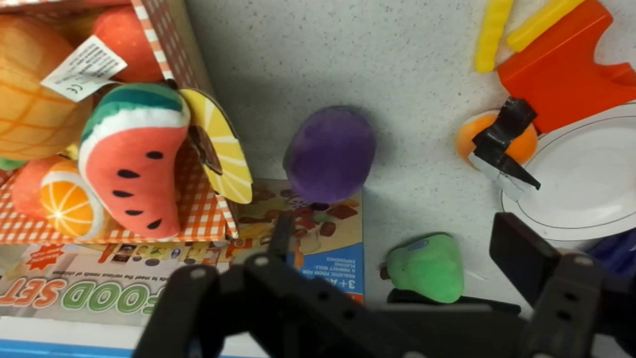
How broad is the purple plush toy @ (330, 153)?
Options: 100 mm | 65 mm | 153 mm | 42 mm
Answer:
65 mm
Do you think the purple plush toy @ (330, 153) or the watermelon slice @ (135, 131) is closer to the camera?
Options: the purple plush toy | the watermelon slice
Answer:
the watermelon slice
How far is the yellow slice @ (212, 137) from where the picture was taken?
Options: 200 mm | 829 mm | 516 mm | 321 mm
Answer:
200 mm
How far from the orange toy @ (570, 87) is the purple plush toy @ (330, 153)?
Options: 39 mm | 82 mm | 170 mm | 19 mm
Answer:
170 mm
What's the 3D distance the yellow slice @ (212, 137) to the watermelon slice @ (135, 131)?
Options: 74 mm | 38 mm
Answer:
38 mm
